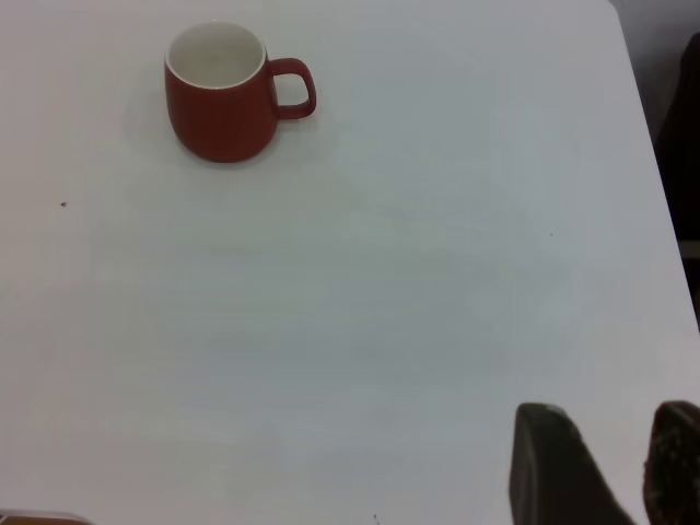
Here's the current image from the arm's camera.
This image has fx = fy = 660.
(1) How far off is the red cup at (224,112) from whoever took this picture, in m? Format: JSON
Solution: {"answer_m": 0.522}
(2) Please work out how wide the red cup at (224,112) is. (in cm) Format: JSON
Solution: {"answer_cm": 10.1}
